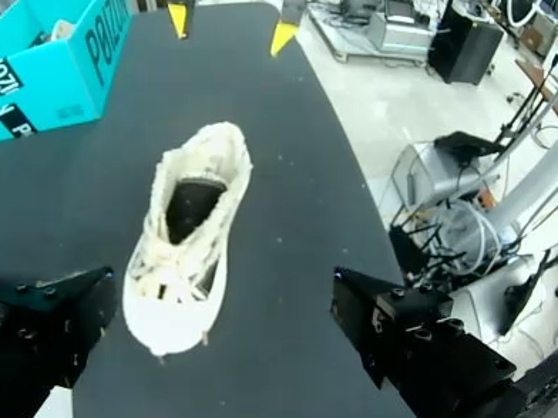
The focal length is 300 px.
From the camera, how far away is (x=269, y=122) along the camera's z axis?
43.0 cm

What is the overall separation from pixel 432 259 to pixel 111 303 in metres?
1.152

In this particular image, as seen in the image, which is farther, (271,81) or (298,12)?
(271,81)

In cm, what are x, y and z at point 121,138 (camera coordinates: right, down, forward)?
(-22.9, -10.1, 38.9)

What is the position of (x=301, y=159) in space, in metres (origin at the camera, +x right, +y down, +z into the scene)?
(0.030, -0.065, 0.402)

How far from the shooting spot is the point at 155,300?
235mm

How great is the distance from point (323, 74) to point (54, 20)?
152.0 centimetres

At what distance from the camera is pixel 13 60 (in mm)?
250

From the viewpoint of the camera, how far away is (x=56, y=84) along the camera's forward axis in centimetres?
31.5

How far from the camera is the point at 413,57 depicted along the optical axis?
1.845 metres

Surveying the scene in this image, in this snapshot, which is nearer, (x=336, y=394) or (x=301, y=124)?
(x=336, y=394)

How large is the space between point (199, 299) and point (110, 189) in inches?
8.08

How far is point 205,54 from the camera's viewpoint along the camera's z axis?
50.9cm

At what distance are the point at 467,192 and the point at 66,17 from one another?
145.7 cm

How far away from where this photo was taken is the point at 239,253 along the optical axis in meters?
0.329

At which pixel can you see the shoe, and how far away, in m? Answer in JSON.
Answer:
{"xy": [185, 231], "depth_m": 0.268}

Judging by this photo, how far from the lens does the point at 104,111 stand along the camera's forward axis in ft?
1.351

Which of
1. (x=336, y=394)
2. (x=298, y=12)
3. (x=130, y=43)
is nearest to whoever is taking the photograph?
(x=298, y=12)
